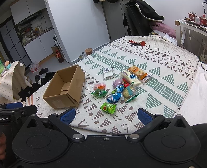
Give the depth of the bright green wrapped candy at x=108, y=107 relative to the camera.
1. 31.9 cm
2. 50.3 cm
1
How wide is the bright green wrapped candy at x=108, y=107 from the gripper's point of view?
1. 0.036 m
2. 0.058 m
1
